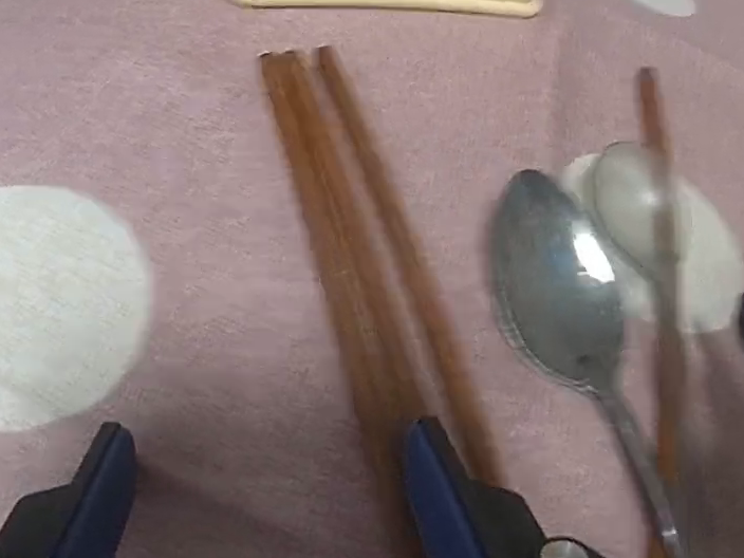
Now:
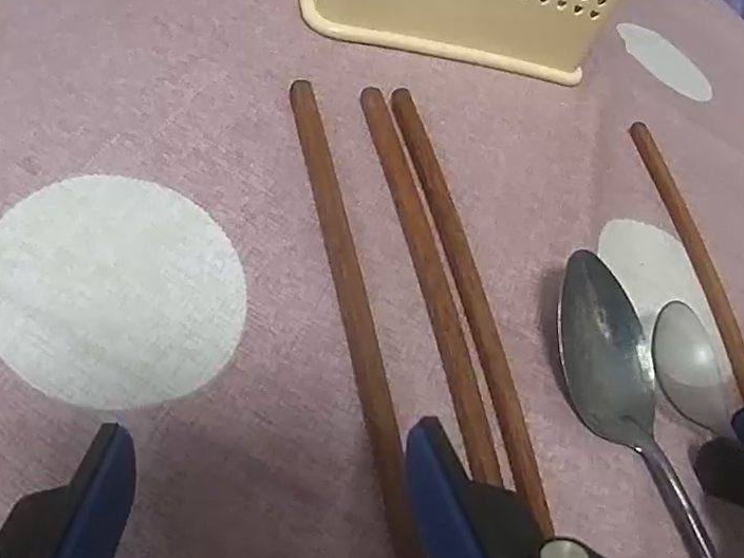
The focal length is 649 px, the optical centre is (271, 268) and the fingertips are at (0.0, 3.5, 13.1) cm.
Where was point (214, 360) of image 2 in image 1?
[113, 367]
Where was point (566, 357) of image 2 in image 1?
[523, 317]
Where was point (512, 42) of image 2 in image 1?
out of view
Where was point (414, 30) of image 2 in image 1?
out of view
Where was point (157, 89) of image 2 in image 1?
[62, 89]
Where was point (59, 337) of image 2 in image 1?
out of view
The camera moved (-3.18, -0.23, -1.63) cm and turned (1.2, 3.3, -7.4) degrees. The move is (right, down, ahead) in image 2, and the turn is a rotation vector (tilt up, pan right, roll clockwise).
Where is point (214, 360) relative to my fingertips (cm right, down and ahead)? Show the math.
Same point in image 1: (113, 367)
Lens distortion: small
Corrected for the turn = (113, 367) rotated by (-1.2, -3.3, 7.4) degrees = (60, 359)
Disparity in x = 60 - 214 = -154 px
Pixels from centre = 60 - 271 = -211 px
Depth = (focal length * move right - pixels from centre * move ahead) / disparity = (649 * (-3.18) - (-211) * (-1.63)) / (-154) = (-2063.82 - 343.93) / (-154) = -2407.75 / (-154) = 15.6 cm
Right of the camera = (x - centre x) * depth / focal length = (214 - 271) * 15.6 / 649 = -1.4 cm
Down from the camera = (y - centre y) * depth / focal length = (360 - 268) * 15.6 / 649 = 2.2 cm
Offset = (right, down, depth) - fingertips = (-1.4, 2.2, 15.6) - (0.0, 3.5, 13.1) = (-1.4, -1.3, 2.5) cm
Would the fingertips close on that exact spot? no
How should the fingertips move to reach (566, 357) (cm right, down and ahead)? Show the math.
Same point in image 1: (523, 317)
Lens distortion: too large to triangulate
Depth by eye: about 16.5 cm
Right of the camera: about 8.2 cm
Down from the camera: about 2.5 cm
Offset = (right, down, depth) - fingertips = (8.2, 2.5, 16.5) - (0.0, 3.5, 13.1) = (8.2, -1.0, 3.4) cm
Would the fingertips close on that exact spot? no
